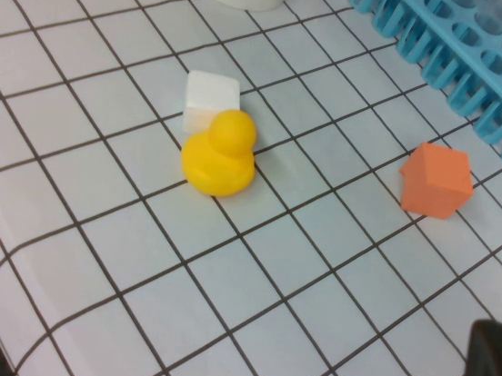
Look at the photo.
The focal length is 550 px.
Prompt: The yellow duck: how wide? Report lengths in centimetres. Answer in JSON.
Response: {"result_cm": 4.3}

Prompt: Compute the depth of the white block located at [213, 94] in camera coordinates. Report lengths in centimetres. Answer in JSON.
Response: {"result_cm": 35.4}

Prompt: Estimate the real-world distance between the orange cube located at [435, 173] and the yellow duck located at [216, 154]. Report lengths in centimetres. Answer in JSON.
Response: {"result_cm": 14.4}

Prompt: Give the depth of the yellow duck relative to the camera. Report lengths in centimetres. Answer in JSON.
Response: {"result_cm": 33.4}

